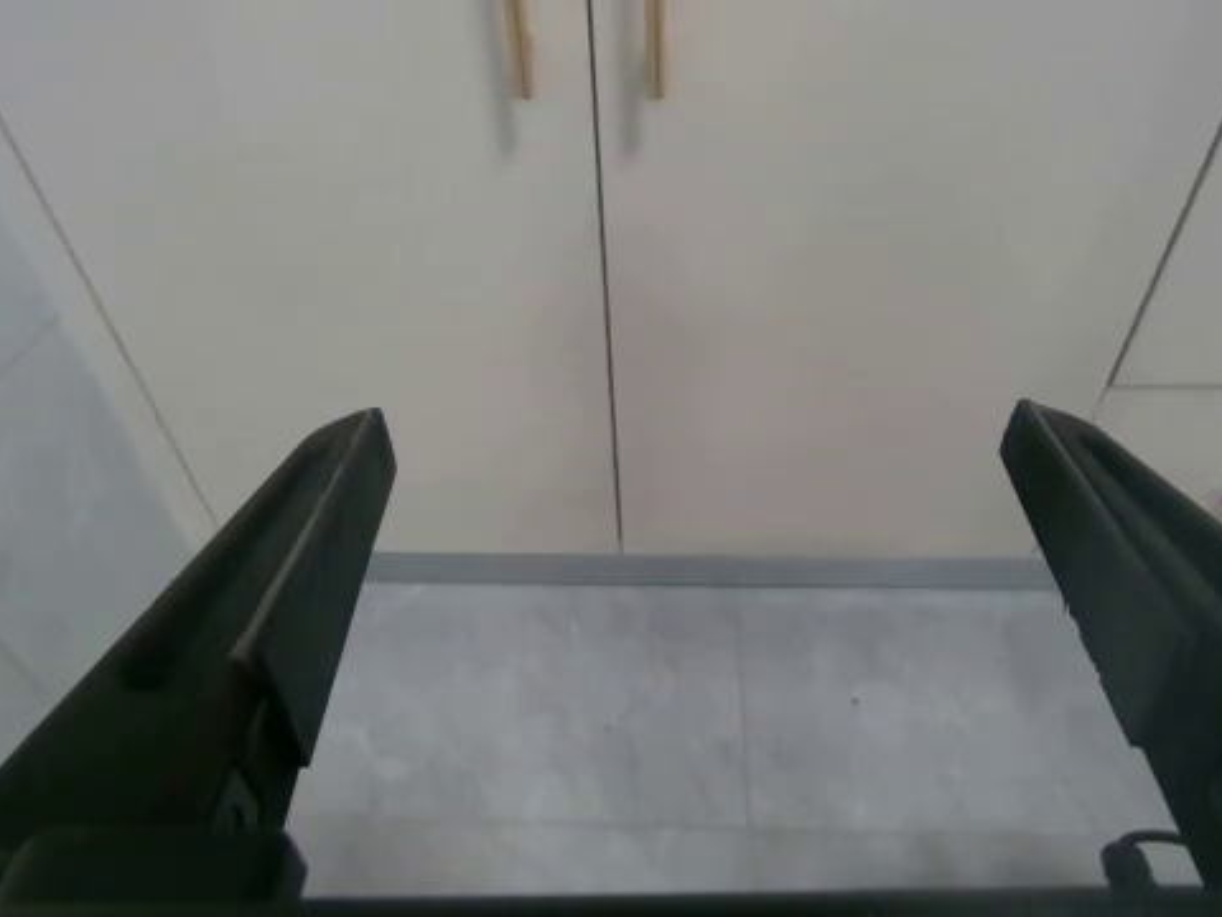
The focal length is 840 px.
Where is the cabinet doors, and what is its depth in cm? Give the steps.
Location: (851, 255)
Opposite edges: (614, 278), (1146, 278)
Size in the image = 1146 - 614 = 532 px
Physical size: about 39.4 cm
Depth = focal length * physical size / size in the image = 840 * 39.4 / 532 = 62.2 cm
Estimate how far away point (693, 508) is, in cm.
79.1
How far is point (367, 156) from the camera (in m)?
0.571
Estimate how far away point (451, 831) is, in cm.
75.1
